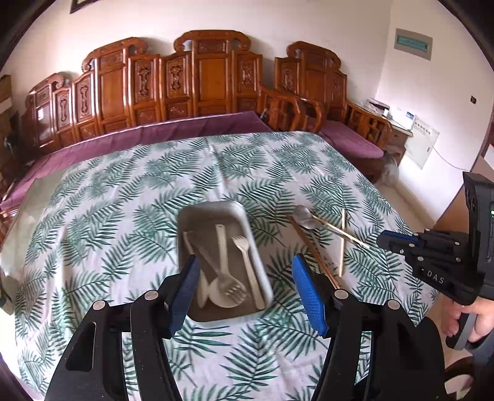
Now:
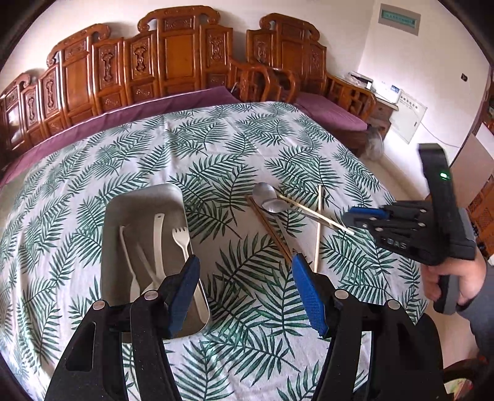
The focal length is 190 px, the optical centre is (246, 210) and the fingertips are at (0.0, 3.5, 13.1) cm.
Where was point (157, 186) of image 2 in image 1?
[219, 202]
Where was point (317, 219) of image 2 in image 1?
[341, 235]
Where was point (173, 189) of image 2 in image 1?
[234, 205]
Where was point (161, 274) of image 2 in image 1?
[226, 271]
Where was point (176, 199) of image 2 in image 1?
[236, 214]
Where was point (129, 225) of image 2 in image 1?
[192, 231]
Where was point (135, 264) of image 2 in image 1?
[201, 264]
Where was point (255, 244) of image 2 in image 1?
[296, 252]
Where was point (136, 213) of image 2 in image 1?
[195, 222]
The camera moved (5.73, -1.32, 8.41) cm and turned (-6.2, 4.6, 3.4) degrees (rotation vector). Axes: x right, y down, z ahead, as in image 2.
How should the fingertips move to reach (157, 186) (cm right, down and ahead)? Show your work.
Same point in image 1: (219, 202)
Lens distortion: too large to triangulate
Depth: about 26.2 cm
Right of the camera: about -13.4 cm
Down from the camera: about -3.6 cm
From the fingertips = (right, down, depth) - fingertips = (-13.4, -3.6, 26.2) - (0.0, 3.5, 13.1) = (-13.4, -7.1, 13.1) cm
If I closed now, would that point be between the fingertips? no
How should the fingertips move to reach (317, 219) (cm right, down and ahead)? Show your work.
Same point in image 1: (341, 235)
Lens distortion: too large to triangulate
Depth: about 30.9 cm
Right of the camera: about 12.0 cm
Down from the camera: about 1.6 cm
From the fingertips = (right, down, depth) - fingertips = (12.0, 1.6, 30.9) - (0.0, 3.5, 13.1) = (12.0, -1.9, 17.8) cm
If I closed now, would that point be between the fingertips? no
